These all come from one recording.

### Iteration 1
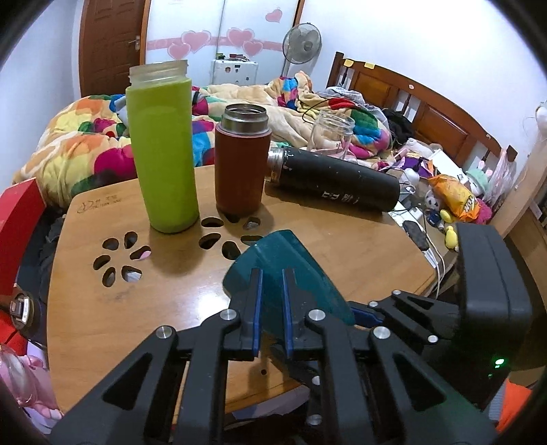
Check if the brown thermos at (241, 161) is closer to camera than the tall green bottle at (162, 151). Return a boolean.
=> False
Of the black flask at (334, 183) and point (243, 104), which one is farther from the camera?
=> The black flask at (334, 183).
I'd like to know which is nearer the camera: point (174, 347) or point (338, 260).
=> Point (174, 347).
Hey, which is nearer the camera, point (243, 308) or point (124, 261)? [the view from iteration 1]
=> Point (243, 308).

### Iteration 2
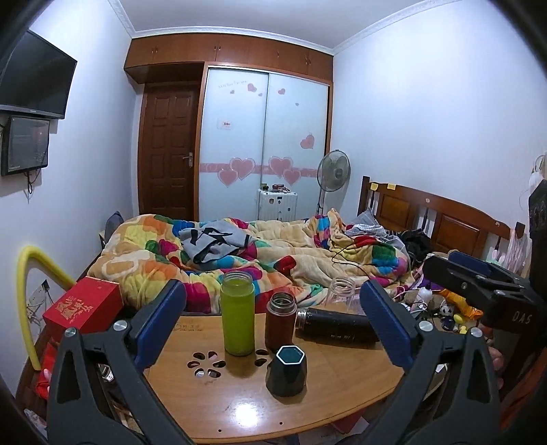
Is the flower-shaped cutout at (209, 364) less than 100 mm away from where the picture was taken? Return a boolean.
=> False

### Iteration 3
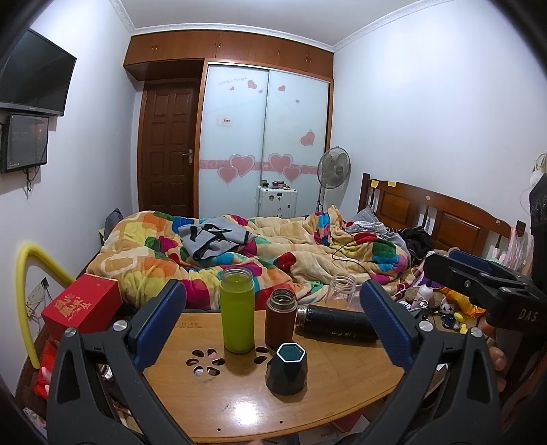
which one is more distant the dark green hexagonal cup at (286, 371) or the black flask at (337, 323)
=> The black flask.
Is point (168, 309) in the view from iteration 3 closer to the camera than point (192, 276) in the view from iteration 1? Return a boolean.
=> True
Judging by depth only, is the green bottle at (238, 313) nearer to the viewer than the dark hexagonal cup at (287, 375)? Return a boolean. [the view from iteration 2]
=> False
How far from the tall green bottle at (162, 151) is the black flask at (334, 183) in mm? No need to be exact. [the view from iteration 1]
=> 214 mm.
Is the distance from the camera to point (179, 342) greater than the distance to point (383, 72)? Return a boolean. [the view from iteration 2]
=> False
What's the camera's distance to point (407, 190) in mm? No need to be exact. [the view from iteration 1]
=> 633 mm.
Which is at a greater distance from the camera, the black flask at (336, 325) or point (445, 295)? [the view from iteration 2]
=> Point (445, 295).
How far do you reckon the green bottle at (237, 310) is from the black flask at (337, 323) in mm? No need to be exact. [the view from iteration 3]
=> 220 mm.
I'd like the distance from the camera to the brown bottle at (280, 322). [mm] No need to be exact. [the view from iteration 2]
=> 361 mm.
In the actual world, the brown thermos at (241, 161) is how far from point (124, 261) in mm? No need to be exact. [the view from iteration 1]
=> 165 mm.
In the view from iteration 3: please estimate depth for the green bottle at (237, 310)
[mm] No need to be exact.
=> 328 mm.
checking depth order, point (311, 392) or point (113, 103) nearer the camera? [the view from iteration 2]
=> Point (311, 392).
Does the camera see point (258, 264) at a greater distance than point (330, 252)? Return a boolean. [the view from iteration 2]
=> False
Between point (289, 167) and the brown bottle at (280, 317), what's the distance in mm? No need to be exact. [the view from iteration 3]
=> 2146 mm.
